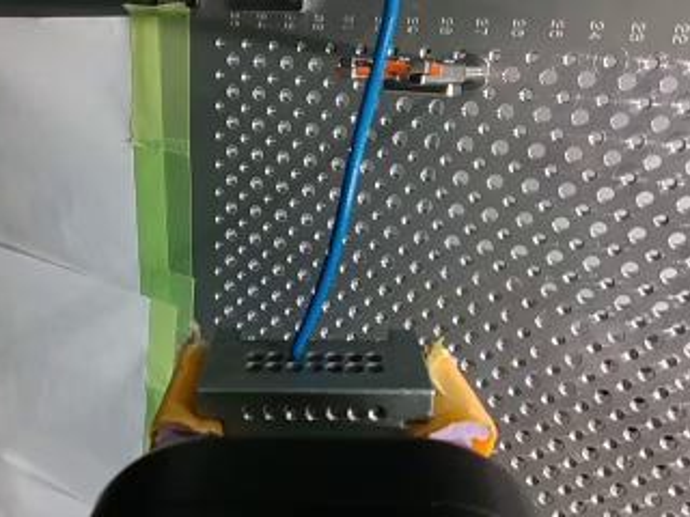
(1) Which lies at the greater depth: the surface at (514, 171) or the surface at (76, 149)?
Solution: The surface at (76, 149)
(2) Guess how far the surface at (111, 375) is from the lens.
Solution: 55.4 cm
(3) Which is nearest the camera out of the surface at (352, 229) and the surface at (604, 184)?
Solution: The surface at (604, 184)
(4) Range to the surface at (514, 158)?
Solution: 38.7 cm
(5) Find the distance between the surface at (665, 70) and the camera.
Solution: 35.0 cm
